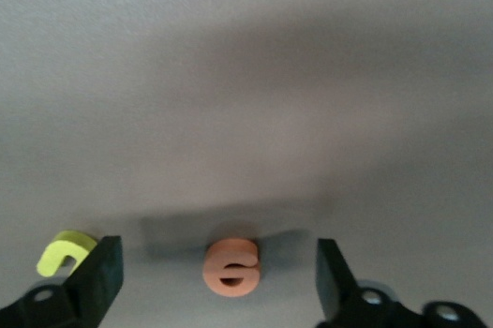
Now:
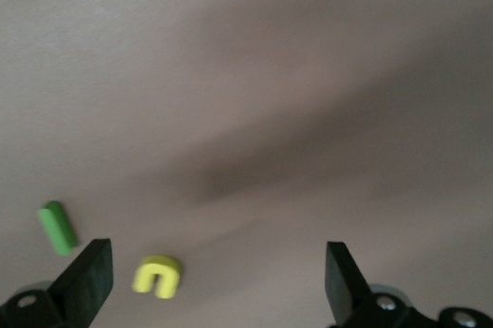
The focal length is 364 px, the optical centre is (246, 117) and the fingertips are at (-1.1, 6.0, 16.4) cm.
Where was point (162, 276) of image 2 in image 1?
[74, 260]
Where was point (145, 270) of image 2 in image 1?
[57, 248]
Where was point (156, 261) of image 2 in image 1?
[72, 239]
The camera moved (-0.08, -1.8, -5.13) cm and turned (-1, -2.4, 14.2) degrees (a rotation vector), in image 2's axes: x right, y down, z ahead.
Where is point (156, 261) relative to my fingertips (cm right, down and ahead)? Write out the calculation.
In image 1: (72, 239)
Lens distortion: small
Corrected for the turn = (72, 239) rotated by (1, 2.4, -14.2) degrees = (125, 266)
Parallax in x = 125 - 156 = -31 px
Pixels from centre = 125 - 246 = -121 px
Depth = (focal length * move right - pixels from centre * move ahead) / parallax = (364 * (-0.08) - (-121) * (-5.13)) / (-31) = (-29.12 - 620.73) / (-31) = -649.85 / (-31) = 21.0 cm
Right of the camera = (x - centre x) * depth / focal length = (156 - 246) * 21.0 / 364 = -5.2 cm
Down from the camera = (y - centre y) * depth / focal length = (261 - 117) * 21.0 / 364 = 8.3 cm
From the fingertips = (right, down, depth) - fingertips = (-5.2, 8.3, 21.0) - (-1.1, 6.0, 16.4) = (-4.1, 2.3, 4.6) cm
Is that point where the fingertips would close? no
